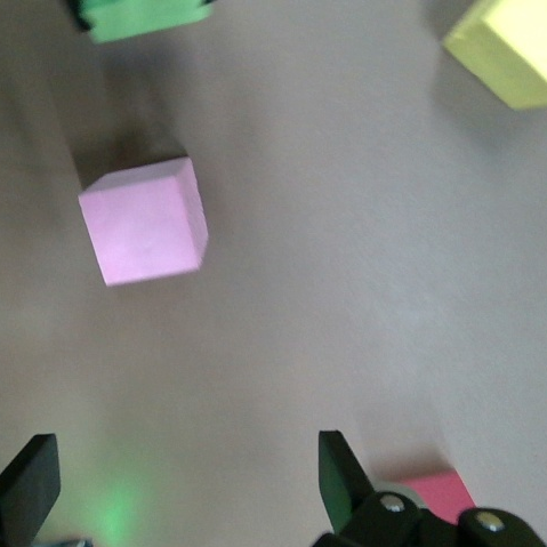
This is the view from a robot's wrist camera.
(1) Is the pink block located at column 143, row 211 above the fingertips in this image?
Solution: Yes
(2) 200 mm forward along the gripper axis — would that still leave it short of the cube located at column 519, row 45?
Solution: No
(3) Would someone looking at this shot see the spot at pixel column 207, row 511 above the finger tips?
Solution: No
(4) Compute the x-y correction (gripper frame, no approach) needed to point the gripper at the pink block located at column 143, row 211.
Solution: Left 34 mm / up 86 mm
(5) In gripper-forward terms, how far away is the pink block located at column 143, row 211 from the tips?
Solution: About 117 mm
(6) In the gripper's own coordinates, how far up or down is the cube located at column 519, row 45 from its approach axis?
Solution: Up 171 mm
